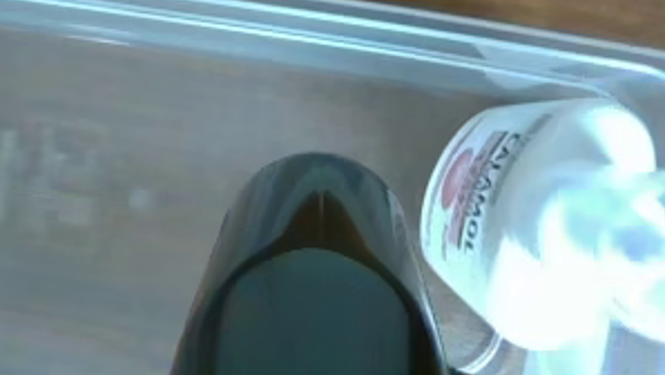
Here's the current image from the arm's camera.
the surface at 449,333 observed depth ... 279 mm
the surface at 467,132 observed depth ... 236 mm
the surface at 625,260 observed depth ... 160 mm
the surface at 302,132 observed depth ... 273 mm
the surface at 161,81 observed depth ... 270 mm
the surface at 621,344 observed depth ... 280 mm
